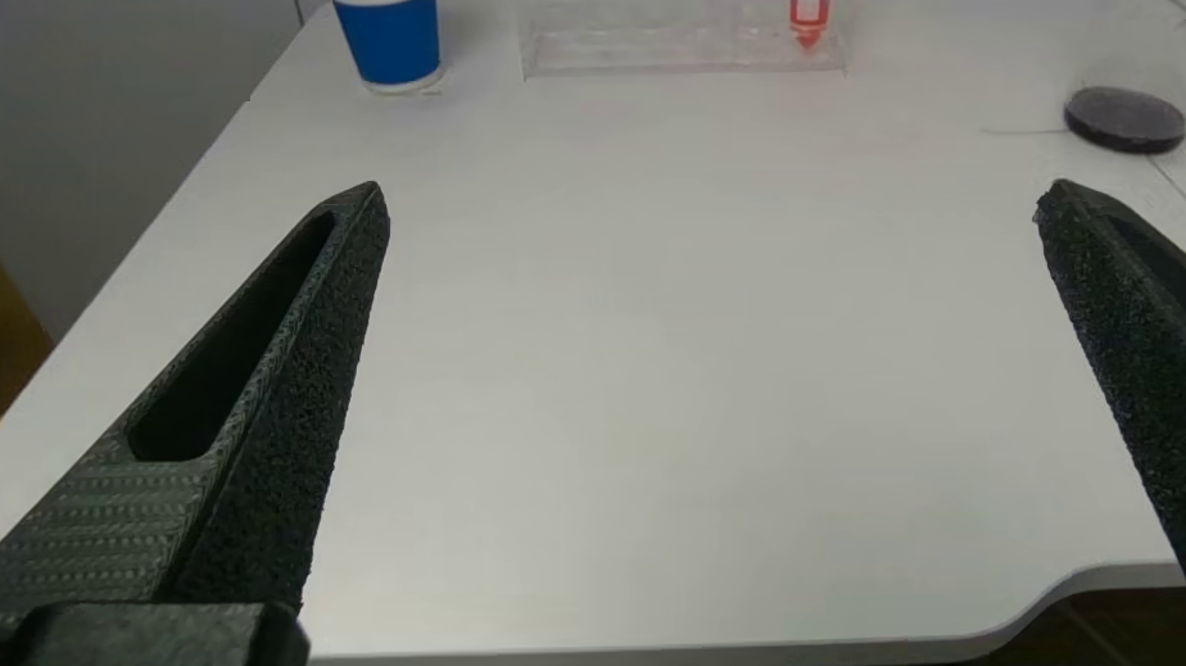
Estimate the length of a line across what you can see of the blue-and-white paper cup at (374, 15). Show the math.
Physical span: about 6.4 cm
Edges: (339, 17), (436, 12)
Apparent span = sqrt((436 - 339)^2 + (17 - 12)^2) = 97 px
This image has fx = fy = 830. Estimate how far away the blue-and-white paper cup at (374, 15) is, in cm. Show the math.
Distance = focal length * physical span / apparent span = 830 * 6.4 / 97 = 54.8 cm
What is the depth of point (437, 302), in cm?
42.0
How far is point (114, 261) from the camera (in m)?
0.975
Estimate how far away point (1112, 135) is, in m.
0.510
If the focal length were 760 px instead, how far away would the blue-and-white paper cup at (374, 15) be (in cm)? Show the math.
Distance = focal length * physical span / apparent span = 760 * 6.4 / 97 = 50.1 cm
